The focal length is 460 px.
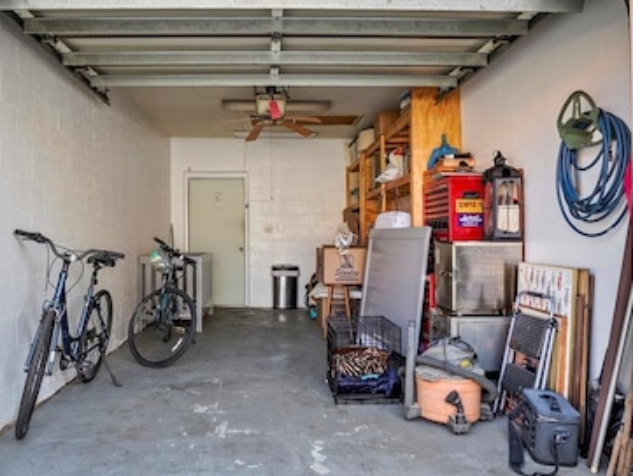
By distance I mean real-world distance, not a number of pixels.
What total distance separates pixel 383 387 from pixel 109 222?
269 cm

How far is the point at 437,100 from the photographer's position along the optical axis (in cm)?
404

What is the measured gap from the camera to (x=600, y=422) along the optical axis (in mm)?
2132

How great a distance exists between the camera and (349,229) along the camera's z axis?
6.15 m

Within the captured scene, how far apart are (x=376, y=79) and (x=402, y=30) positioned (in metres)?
0.95

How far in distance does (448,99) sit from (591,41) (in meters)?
1.54

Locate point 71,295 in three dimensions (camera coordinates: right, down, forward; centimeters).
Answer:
(-172, 40, 304)

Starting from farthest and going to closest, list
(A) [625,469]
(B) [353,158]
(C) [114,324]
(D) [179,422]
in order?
(B) [353,158] → (C) [114,324] → (D) [179,422] → (A) [625,469]

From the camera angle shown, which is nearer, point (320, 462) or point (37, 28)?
point (320, 462)

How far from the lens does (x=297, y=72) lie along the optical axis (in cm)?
345

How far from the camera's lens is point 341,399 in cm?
280

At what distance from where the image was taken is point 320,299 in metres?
5.13

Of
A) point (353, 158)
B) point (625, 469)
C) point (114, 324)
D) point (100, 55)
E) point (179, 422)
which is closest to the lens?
point (625, 469)

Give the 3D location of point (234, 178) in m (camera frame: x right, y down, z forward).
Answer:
(-1.19, -0.84, 6.43)

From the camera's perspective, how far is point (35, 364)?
87.6 inches

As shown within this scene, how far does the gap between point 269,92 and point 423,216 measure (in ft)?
5.63

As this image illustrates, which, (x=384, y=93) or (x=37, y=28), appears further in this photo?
(x=384, y=93)

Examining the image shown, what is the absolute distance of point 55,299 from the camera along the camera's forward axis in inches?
94.9

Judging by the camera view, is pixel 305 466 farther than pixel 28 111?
No

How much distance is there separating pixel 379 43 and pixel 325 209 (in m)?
3.79

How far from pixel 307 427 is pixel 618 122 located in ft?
6.95

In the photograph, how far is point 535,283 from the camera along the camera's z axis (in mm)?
2836

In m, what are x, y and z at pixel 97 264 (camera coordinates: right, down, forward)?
(-1.45, 0.17, 2.90)
